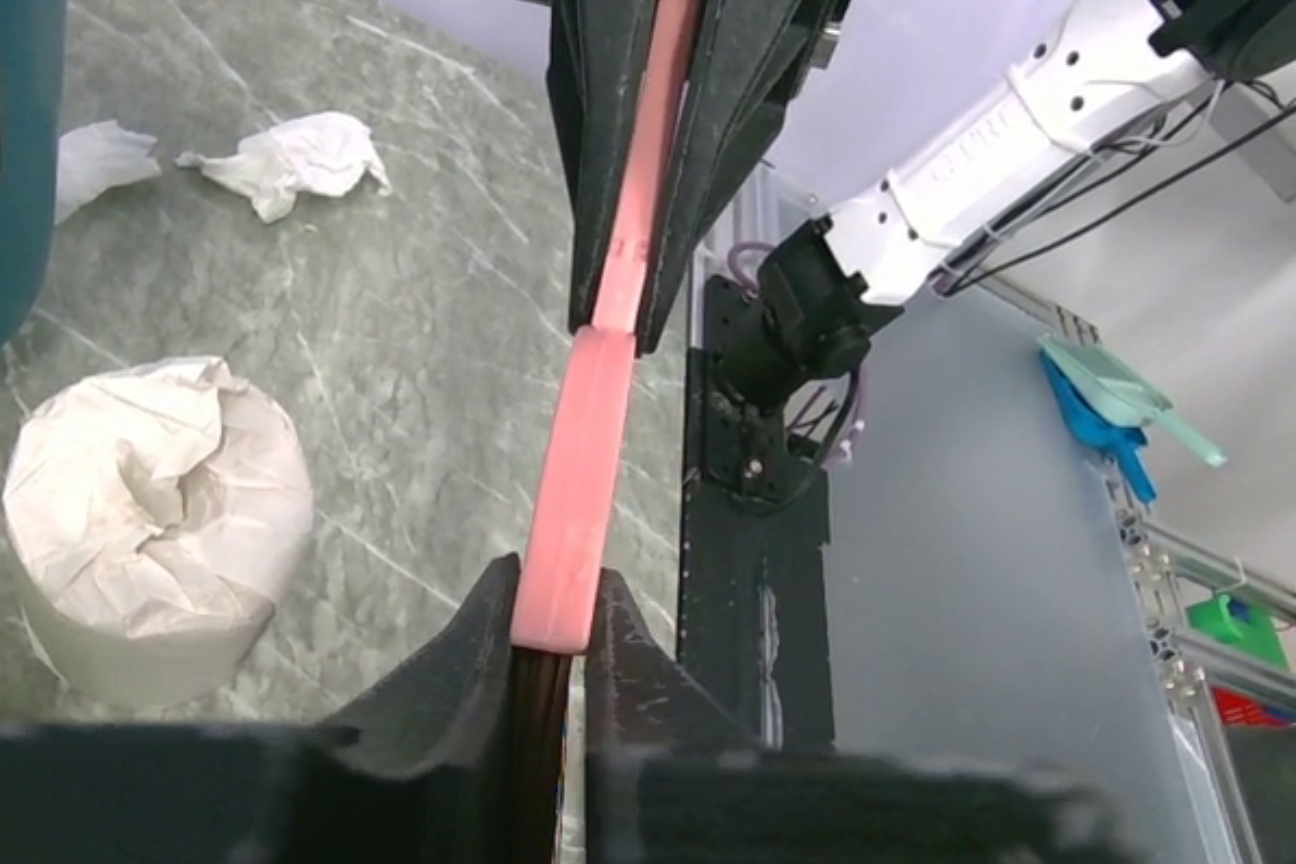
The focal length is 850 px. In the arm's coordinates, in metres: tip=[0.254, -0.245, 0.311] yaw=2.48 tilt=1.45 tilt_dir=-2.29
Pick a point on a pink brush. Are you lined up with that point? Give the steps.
Pink brush: pixel (561, 578)
Where the gripper would land, going straight down: (564, 586)
Gap right in the image ~ -0.008 m
Gap up in the image ~ -0.008 m
Image right, in the arm's axes = (cos(yaw), sin(yaw)) = (cos(2.48), sin(2.48)) = (-0.789, 0.614)
Image up, in the arm's axes = (-sin(yaw), cos(yaw)) = (-0.614, -0.789)
Move = gap right * image right + gap up * image up = -0.008 * (-0.789, 0.614) + (-0.008) * (-0.614, -0.789) = (0.011, 0.001) m
Goal = tip + move = (0.254, -0.245) + (0.011, 0.001) = (0.265, -0.244) m
Length of the move = sqrt(0.011**2 + 0.001**2) = 0.011 m
Lined up (within 0.02 m)? 0.011 < 0.02, so yes
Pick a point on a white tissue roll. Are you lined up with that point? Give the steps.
White tissue roll: pixel (159, 485)
Where the gripper would land, going straight down: (564, 586)
Gap right in the image ~ -0.086 m
Gap up in the image ~ 0.099 m
Image right, in the arm's axes = (cos(yaw), sin(yaw)) = (cos(2.48), sin(2.48)) = (-0.789, 0.614)
Image up, in the arm's axes = (-sin(yaw), cos(yaw)) = (-0.614, -0.789)
Move = gap right * image right + gap up * image up = -0.086 * (-0.789, 0.614) + 0.099 * (-0.614, -0.789) = (0.007, -0.131) m
Goal = tip + move = (0.254, -0.245) + (0.007, -0.131) = (0.261, -0.376) m
Length of the move = sqrt(0.007**2 + (-0.131)**2) = 0.131 m
Lined up (within 0.02 m)? 0.131 >= 0.02, so no
